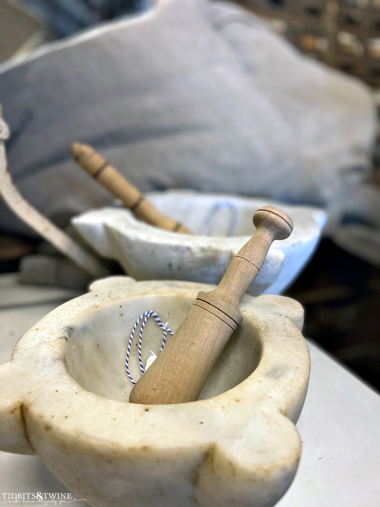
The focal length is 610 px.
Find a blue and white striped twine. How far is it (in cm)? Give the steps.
Location: (140, 338)
Edges: (128, 377), (156, 314)
Span in the image = √((156 - 128)² + (377 - 314)²) = 69 px
Real span ≈ 6.6 cm
Depth = focal length · real span / span in the image = 610 · 6.6 / 69 = 58.3 cm
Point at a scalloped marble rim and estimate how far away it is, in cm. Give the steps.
Location: (199, 251)
Edges: (77, 230), (314, 245)
Span in the image = √((314 - 77)² + (245 - 230)²) = 237 px
Real span ≈ 26.5 cm
Depth = focal length · real span / span in the image = 610 · 26.5 / 237 = 68.2 cm
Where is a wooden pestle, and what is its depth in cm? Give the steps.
Location: (210, 321)
Edges: (155, 403), (282, 212)
Span in the image = √((282 - 155)² + (403 - 212)²) = 229 px
Real span ≈ 19.5 cm
Depth = focal length · real span / span in the image = 610 · 19.5 / 229 = 51.9 cm
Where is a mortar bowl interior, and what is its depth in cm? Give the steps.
Location: (114, 336)
Edges: (65, 345), (260, 349)
Span in the image = √((260 - 65)² + (349 - 345)²) = 195 px
Real span ≈ 17.7 cm
Depth = focal length · real span / span in the image = 610 · 17.7 / 195 = 55.4 cm
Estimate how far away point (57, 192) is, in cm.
90.7
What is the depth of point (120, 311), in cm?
56.3
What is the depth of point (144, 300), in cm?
57.5
